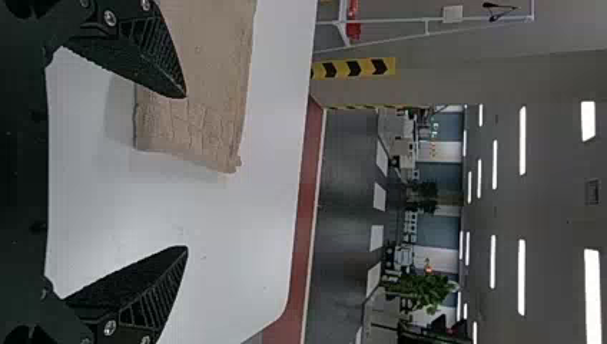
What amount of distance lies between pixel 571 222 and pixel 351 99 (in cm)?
316.4

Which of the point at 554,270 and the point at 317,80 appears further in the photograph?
the point at 554,270

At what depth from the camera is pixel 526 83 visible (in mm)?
2235

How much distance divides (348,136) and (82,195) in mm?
4285

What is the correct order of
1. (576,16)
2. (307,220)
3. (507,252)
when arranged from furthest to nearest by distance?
(507,252)
(307,220)
(576,16)

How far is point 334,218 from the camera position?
3.962m

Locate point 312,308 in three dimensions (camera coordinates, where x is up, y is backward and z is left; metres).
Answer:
(-1.502, -3.372, -0.051)

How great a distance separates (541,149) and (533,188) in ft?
2.263

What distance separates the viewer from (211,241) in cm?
38.3

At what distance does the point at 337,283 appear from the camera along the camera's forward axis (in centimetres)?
425.0

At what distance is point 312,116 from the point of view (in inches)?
120.14

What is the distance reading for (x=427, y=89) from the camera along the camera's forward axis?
2.501 m

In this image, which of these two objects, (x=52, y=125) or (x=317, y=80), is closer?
(x=52, y=125)

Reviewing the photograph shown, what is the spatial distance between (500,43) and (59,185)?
2.398 m

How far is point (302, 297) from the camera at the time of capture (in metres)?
3.047

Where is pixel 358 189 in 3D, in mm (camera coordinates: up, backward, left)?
(-321, -5209, -844)

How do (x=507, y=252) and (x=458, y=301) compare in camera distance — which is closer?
(x=507, y=252)

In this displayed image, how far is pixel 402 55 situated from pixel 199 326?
223.2cm

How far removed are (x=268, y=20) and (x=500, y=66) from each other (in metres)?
2.120

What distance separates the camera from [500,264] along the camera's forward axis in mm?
6777

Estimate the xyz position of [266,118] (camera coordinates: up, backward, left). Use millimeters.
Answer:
(85, -503, 66)

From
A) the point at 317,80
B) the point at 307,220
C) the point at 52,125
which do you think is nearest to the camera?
the point at 52,125

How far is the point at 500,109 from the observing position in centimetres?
737.1
